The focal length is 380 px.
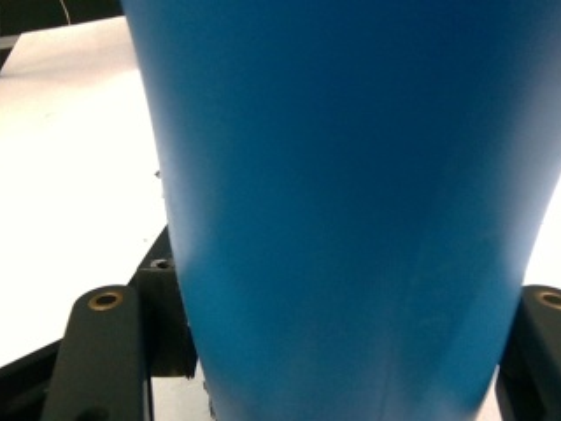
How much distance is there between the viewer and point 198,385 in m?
0.12

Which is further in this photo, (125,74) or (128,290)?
(125,74)

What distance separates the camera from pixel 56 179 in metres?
0.23

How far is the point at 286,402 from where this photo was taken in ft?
0.21

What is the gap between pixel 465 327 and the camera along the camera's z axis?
0.06m

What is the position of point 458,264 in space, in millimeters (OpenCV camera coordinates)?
(23, 7, 49)

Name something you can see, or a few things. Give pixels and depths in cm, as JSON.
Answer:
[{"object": "bottle", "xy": [337, 176], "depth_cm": 4.1}]

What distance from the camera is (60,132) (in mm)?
272

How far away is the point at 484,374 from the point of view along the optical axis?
2.63 inches

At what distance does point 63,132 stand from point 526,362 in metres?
0.30

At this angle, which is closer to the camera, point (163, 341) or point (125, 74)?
point (163, 341)

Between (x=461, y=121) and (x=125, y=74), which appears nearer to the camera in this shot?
(x=461, y=121)

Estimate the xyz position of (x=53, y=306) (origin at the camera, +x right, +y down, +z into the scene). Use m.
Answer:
(-0.096, 0.040, 0.157)

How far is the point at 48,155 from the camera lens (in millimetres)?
249

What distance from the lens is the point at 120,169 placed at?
232 mm

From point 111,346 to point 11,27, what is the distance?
1.81 metres

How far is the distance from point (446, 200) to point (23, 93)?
39.2 cm
